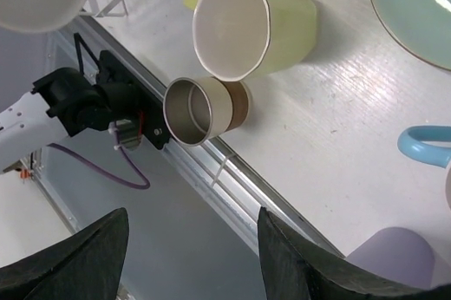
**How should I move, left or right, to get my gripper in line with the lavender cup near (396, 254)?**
right

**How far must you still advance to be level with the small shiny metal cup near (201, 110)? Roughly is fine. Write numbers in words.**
two hundred sixty-four millimetres

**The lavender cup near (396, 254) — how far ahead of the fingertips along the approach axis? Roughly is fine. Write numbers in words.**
fifty-four millimetres

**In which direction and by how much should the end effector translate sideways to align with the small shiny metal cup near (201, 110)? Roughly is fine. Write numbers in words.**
right: one millimetre

